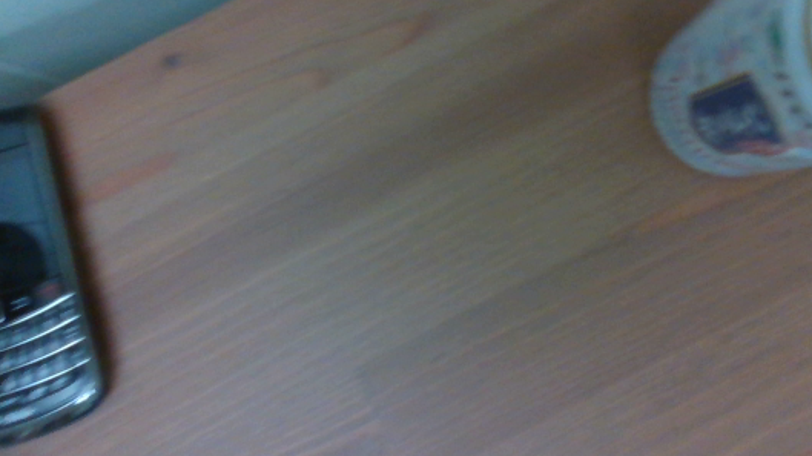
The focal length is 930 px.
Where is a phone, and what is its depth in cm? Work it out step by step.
Location: (5, 277)
Edge pixels: (19, 111), (19, 441)
Span in the image = 441 - 111 = 330 px
Actual span ≈ 12.3 cm
Distance = focal length · actual span / span in the image = 930 · 12.3 / 330 = 34.7 cm
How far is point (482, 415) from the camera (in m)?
0.344
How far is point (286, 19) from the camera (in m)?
0.360
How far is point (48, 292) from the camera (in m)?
0.348
